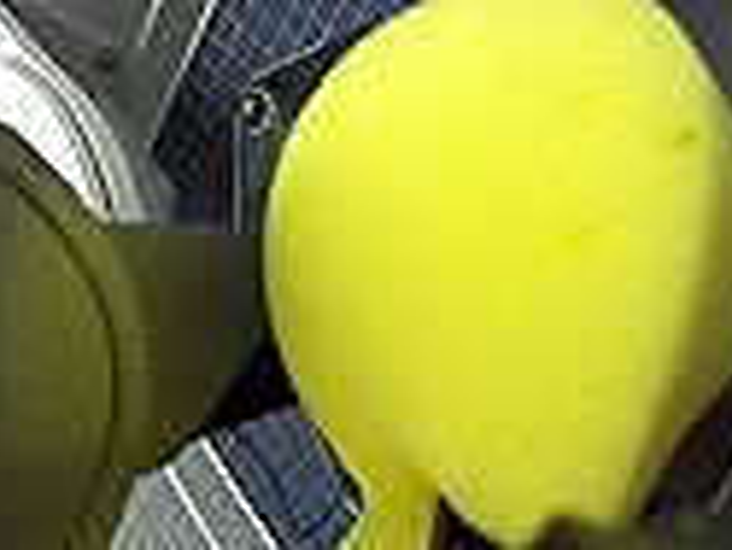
The spot at pixel (717, 482) is at a depth of 36 cm.
The distance from the camera to the spot at pixel (693, 494) comes out to 37 cm.
The spot at pixel (301, 84) sits 59 cm from the camera.
From where the picture was taken, the spot at pixel (166, 114) is about 100 cm away.
The direct distance between the spot at pixel (693, 494) and the spot at pixel (219, 90) works out to 91 cm.
